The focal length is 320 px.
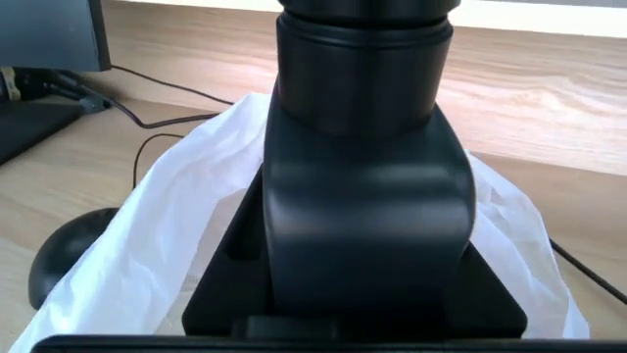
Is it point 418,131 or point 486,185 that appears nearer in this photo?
point 418,131

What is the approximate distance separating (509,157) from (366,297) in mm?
409

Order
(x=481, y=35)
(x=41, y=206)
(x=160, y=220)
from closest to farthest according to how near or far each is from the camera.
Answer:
1. (x=160, y=220)
2. (x=41, y=206)
3. (x=481, y=35)

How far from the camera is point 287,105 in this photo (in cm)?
6.6

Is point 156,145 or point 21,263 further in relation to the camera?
point 156,145

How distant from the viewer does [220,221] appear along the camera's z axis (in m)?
0.264

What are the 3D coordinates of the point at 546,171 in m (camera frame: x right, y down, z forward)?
(0.269, -0.008, 0.380)

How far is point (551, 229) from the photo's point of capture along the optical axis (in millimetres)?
300

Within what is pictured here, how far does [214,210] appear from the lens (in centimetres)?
25.7

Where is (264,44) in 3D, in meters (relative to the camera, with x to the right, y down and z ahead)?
(-0.063, -0.167, 0.407)

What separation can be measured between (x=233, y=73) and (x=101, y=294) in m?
0.355

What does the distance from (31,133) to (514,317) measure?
506 millimetres

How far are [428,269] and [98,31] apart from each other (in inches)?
14.10

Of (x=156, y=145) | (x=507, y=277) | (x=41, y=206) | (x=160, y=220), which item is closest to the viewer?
(x=160, y=220)

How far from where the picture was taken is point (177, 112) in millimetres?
468

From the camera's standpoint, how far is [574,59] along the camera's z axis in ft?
1.091

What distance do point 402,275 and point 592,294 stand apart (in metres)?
0.268

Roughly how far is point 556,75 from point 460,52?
0.100 meters

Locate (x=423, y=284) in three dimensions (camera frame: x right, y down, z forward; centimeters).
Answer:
(2.1, 2.1, 6.4)

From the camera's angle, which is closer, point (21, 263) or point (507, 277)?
point (507, 277)

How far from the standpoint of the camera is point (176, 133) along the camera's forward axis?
1.387 ft

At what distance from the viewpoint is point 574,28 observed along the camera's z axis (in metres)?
0.234

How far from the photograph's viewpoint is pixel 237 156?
237 millimetres
